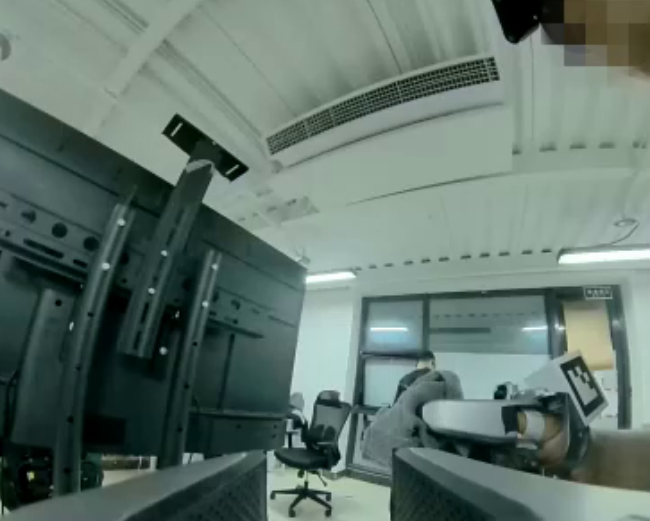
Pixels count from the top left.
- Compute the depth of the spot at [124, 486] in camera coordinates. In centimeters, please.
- approx. 5.2 cm
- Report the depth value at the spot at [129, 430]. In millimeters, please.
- approx. 433 mm
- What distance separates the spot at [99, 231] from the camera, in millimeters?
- approx. 465 mm
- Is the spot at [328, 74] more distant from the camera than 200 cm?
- no
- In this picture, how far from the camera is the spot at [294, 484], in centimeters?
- approx. 233.0 cm
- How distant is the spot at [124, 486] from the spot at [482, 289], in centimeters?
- approx. 394.1 cm
